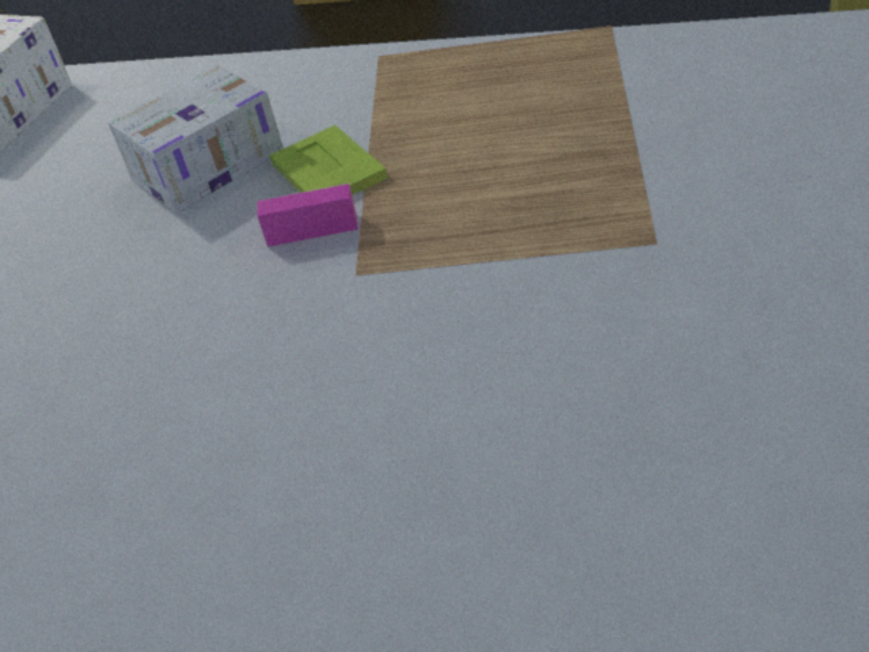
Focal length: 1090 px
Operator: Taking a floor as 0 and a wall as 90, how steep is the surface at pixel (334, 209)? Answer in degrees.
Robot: 90°
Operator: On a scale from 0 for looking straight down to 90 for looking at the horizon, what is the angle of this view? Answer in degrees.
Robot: 47°
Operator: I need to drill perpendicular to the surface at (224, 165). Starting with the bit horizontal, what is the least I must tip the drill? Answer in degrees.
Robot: 0°
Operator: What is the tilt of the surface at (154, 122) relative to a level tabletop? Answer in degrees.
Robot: 0°
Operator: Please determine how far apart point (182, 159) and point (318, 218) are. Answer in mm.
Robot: 152 mm
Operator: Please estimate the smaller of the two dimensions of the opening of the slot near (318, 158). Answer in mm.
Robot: 23 mm
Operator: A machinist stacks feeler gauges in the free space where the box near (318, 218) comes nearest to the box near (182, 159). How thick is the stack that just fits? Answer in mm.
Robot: 94 mm
